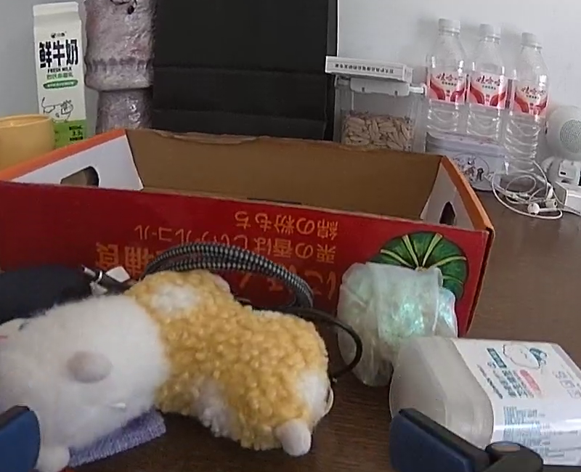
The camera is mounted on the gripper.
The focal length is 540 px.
**Let me check the distance from point (x=189, y=396) to point (x=12, y=1). In centimetres, please. Roughly is fine. Just the number.**
94

**Depth-wise, point (x=12, y=1) or point (x=490, y=471): which comes first?**
point (x=490, y=471)

**So is point (x=127, y=263) further from the camera than 20 centimetres, would you say? Write 1 for yes and 0 for no.**
1

**Identify whichever of point (x=189, y=396) and point (x=58, y=369) lies farther from the camera.**
point (x=189, y=396)

**How far away does point (x=192, y=80) sit from the point where this was shot (centimetres)? Roughly is fine. Just the number.**
73

**What's the range from the camera to point (x=340, y=163) (centimetres)? Roughly is fine. Just the number.**
51

